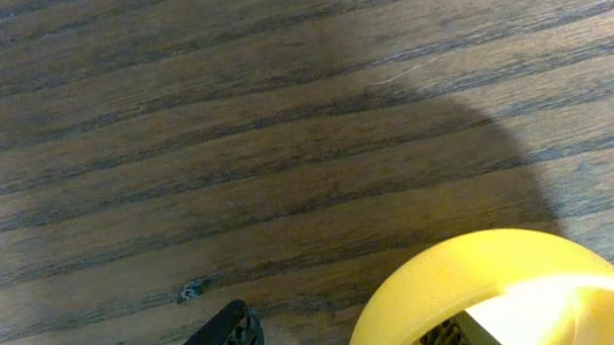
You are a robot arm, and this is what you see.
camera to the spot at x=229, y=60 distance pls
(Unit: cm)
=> 9.6 cm
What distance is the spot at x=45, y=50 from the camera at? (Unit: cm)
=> 9.6 cm
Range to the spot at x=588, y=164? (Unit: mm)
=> 97 mm
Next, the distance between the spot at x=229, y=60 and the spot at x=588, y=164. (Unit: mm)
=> 85 mm
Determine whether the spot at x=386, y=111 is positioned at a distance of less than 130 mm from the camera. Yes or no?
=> yes
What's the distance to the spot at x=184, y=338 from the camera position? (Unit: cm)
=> 10.4 cm
